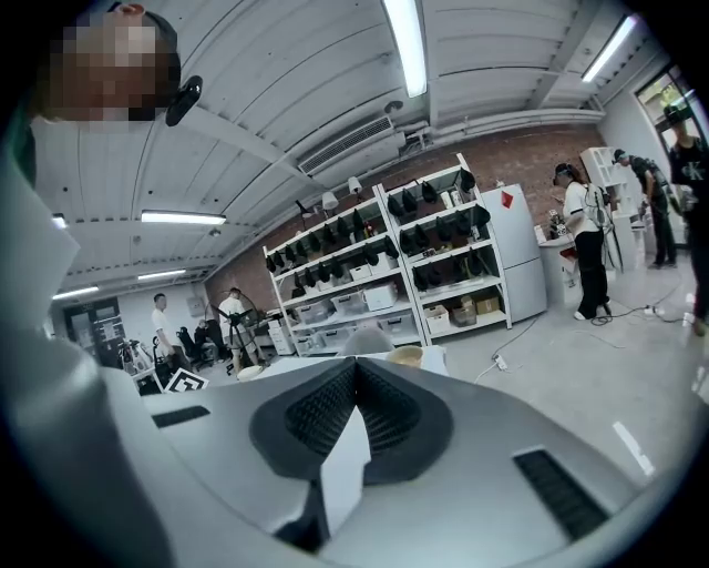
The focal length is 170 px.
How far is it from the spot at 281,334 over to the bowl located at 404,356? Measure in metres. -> Around 3.152 m.
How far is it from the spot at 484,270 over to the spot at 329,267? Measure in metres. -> Around 2.095 m.
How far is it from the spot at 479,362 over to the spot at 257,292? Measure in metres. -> Around 4.548 m.
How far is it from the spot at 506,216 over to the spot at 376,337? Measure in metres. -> Around 1.863 m.
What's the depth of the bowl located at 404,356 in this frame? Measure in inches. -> Around 19.1 in.
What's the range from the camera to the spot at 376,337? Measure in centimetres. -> Around 92.9 cm.
